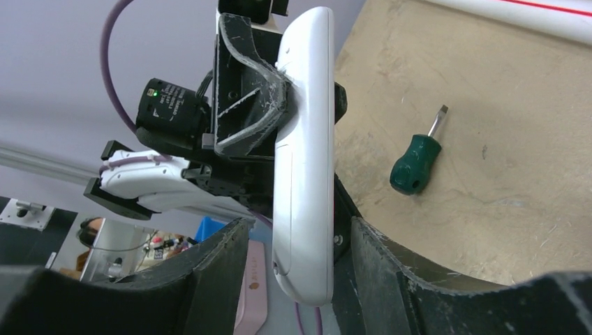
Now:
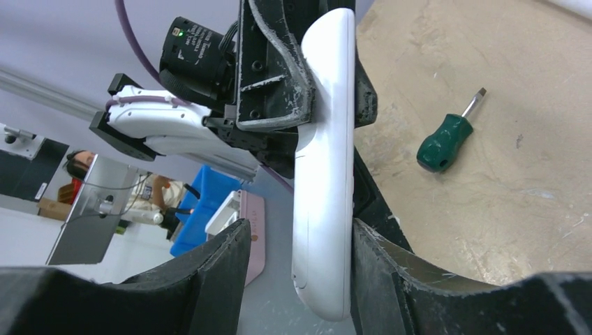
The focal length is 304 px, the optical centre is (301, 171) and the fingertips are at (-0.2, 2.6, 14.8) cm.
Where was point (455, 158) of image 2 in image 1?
[428, 178]
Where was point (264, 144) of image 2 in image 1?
[243, 188]
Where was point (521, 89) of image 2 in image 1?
[479, 101]
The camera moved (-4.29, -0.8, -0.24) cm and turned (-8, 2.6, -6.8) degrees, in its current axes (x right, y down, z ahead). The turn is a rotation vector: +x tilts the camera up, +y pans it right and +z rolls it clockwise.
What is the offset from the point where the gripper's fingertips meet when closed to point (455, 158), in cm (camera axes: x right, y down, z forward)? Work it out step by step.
In image 1: (428, 178)
Lens distortion: small
Corrected for the turn = (428, 178) rotated by (8, -2.6, 6.8) degrees = (413, 150)
Shift in x = 413 - 455 = -42 px
Pixels from centre = 413 - 301 = 112 px
Depth = (focal length * move right - pixels from centre * move ahead) / shift = (304 * (-4.29) - 112 * (-0.24)) / (-42) = (-1304.16 - (-26.88)) / (-42) = -1277.28 / (-42) = 30.4 cm
Right of the camera = (x - centre x) * depth / focal length = (455 - 301) * 30.4 / 304 = 15.4 cm
Down from the camera = (y - centre y) * depth / focal length = (158 - 171) * 30.4 / 304 = -1.3 cm
Offset = (right, down, depth) - fingertips = (15.4, -1.3, 30.4) - (-0.2, 2.6, 14.8) = (15.6, -3.9, 15.6) cm
Between the fingers? no
